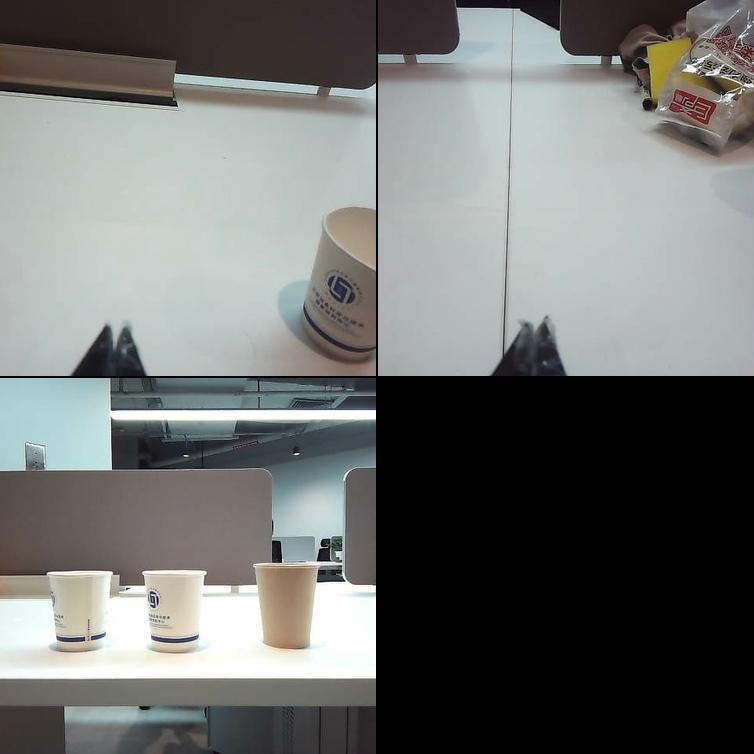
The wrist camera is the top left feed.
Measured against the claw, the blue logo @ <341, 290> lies right.
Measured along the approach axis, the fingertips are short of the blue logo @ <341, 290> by 11.6 cm.
